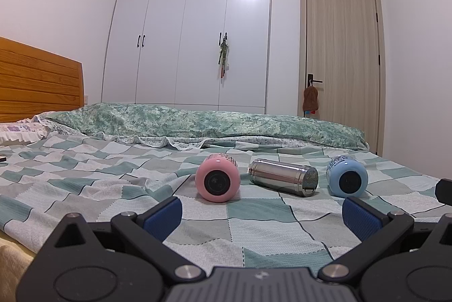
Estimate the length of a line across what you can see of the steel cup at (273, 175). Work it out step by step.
Physical span ≈ 16.2 cm
Edge pixels: (248, 172), (318, 183)
Span in pixels = √((318 - 248)² + (183 - 172)²) = 71 px
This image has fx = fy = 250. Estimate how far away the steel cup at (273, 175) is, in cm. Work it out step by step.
Depth = focal length · physical span / span in pixels = 250 · 16.2 / 71 = 57.0 cm
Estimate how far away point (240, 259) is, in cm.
23.7
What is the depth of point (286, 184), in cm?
51.7
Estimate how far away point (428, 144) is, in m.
1.751
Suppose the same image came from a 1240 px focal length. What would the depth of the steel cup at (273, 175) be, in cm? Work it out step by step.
Depth = focal length · physical span / span in pixels = 1240 · 16.2 / 71 = 282.9 cm
